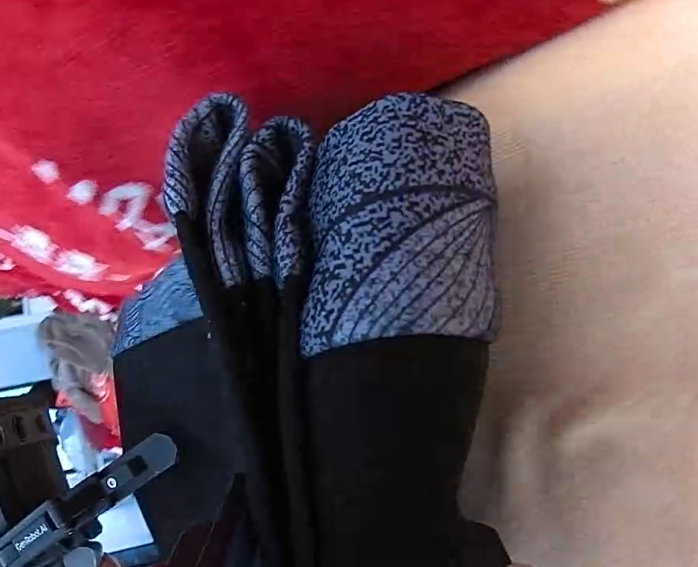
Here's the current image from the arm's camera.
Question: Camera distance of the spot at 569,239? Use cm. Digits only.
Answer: 13.6

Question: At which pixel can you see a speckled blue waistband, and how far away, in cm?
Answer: 395,237, 10.1 centimeters

